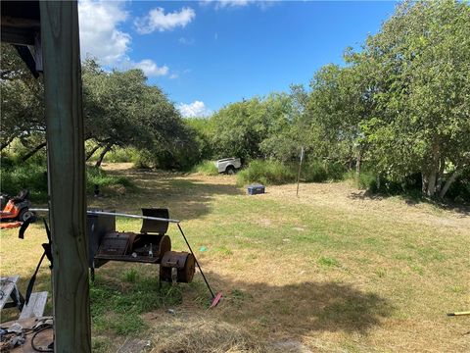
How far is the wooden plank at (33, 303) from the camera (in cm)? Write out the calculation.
Opposite edges: (18, 319), (47, 292)
Real size ~ 35.3 cm
Apparent size = sqrt((47 - 18)**2 + (319 - 292)**2) = 40 px
Focal length ~ 360 px
Distance from the camera = focal length * real size / apparent size = 360 * 35.3 / 40 = 317.7 cm
